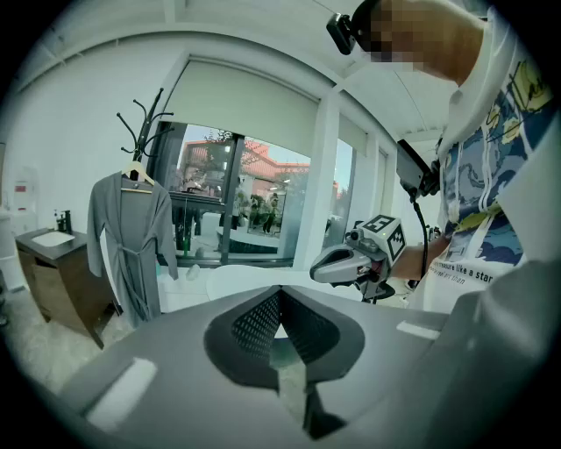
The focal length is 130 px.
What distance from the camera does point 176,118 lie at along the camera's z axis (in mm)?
771

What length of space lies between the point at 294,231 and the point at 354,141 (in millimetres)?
1567

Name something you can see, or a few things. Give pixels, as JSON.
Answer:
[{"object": "robe", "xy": [130, 240]}]

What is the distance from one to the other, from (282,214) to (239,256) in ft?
2.30

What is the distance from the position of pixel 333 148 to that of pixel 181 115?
4.929 feet

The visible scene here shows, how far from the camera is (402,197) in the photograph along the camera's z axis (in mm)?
2163

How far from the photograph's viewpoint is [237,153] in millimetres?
1094

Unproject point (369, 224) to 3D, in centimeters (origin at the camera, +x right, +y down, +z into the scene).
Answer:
(18.2, 0.4, 24.1)

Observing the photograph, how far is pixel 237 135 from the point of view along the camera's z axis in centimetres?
108.5

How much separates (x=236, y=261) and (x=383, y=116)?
277.9 cm

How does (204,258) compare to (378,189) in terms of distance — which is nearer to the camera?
(204,258)

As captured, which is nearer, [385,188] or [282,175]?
[282,175]

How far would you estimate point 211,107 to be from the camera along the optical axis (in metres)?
0.86

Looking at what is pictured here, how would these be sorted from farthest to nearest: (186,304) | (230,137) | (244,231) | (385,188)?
(385,188), (244,231), (230,137), (186,304)

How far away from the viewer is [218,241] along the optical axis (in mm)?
1306

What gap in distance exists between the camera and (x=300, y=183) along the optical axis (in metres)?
1.56

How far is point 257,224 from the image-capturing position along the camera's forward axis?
1.48m

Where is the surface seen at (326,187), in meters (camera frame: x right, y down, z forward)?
(0.475, -0.372, 1.301)
